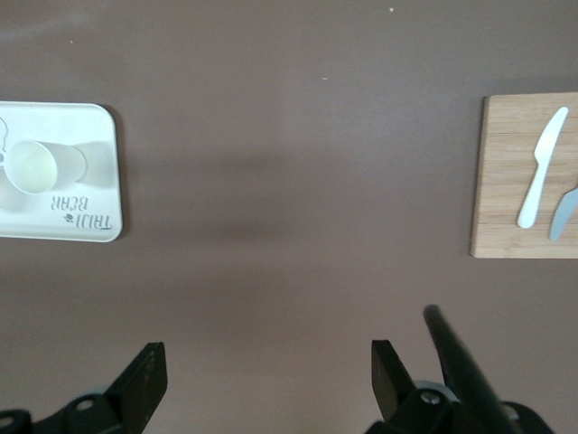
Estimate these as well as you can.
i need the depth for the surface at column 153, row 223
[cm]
57.8 centimeters
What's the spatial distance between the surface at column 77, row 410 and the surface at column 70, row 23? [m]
0.604 meters
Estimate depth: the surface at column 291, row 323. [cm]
59.8 centimeters
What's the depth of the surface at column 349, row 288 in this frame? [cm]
57.6 centimeters
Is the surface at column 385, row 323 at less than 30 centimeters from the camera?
no
